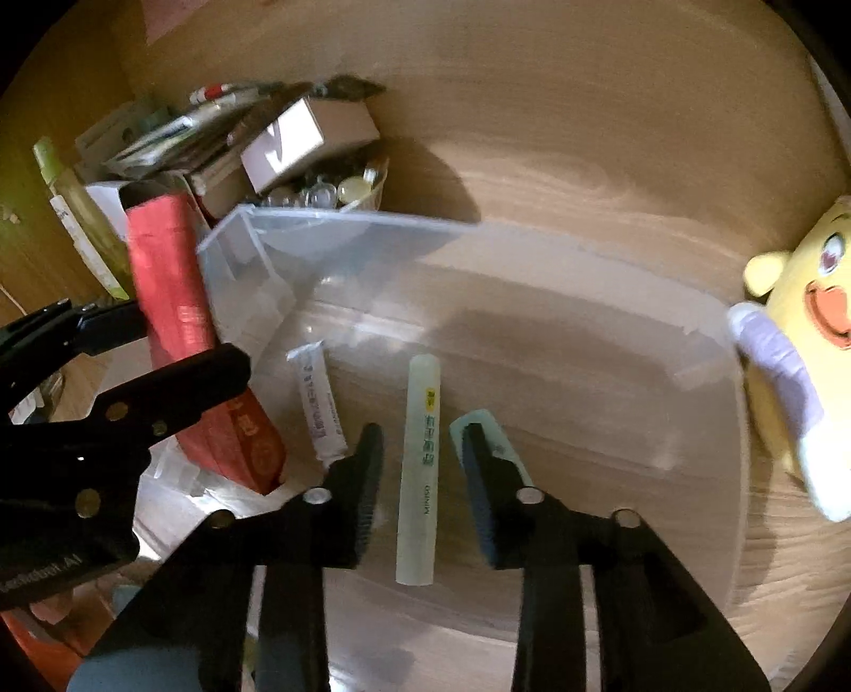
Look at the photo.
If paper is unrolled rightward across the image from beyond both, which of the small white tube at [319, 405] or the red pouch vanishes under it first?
the red pouch
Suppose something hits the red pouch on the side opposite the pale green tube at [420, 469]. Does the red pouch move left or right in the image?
right
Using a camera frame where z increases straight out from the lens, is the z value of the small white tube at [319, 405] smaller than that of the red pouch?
no
